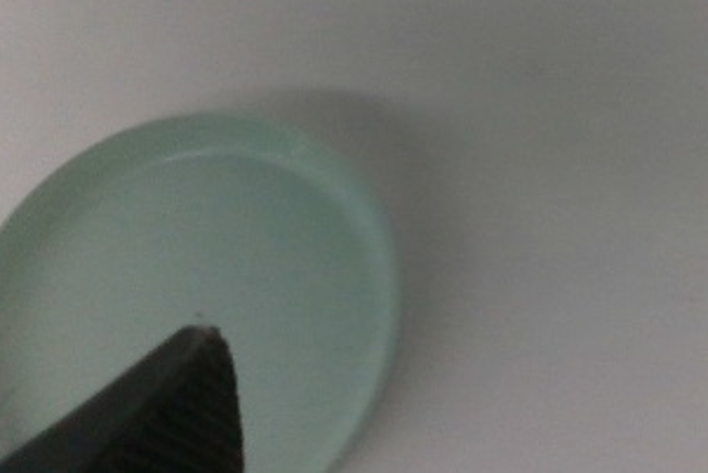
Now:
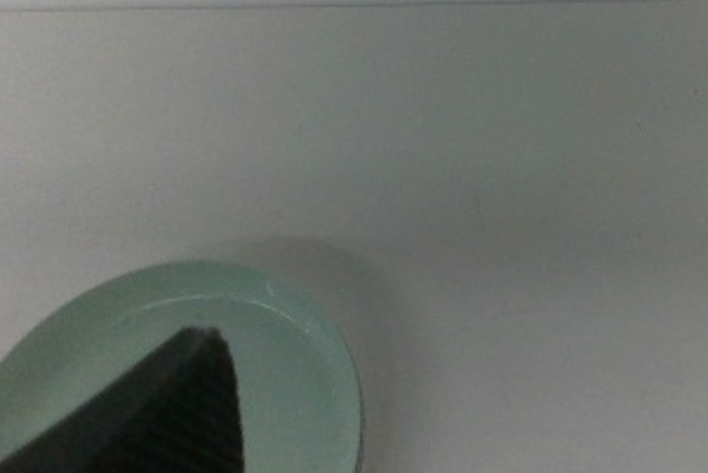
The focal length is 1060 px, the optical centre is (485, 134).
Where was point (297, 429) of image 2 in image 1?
[326, 310]
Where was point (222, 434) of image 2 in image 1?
on the gripper
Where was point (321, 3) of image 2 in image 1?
out of view
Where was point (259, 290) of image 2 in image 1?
[293, 155]
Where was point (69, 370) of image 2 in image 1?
[89, 220]
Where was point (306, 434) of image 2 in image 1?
[336, 317]
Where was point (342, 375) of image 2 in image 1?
[376, 258]
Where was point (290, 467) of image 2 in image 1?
[317, 350]
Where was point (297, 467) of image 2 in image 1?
[324, 351]
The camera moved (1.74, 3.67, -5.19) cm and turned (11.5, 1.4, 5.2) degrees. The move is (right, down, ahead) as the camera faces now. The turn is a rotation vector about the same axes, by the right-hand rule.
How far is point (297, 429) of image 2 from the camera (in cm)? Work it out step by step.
In image 1: (326, 310)
Lens distortion: small
With the camera's turn undone = (326, 310) rotated by (-11.5, -1.4, -5.2) degrees = (317, 556)
Shift in y = 556 - 429 = 127 px
Pixels from centre = 556 - 134 = 422 px
Depth = (focal length * move down - pixels from centre * move ahead) / shift = (1060 * 3.67 - 422 * (-5.19)) / 127 = (3890.2 - (-2190.18)) / 127 = 6080.38 / 127 = 47.9 cm
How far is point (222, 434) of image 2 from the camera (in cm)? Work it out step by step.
In image 1: it moves with the camera, so can't triangulate
Estimated depth: about 11.4 cm
